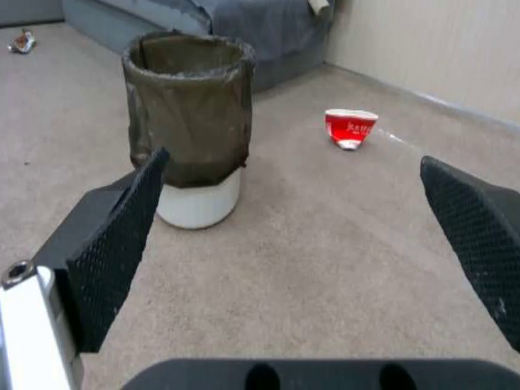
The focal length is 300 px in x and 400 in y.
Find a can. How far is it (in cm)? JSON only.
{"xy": [189, 121], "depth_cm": 51.9}
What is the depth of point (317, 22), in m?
1.320
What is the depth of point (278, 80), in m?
1.301
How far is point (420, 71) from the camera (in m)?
1.341
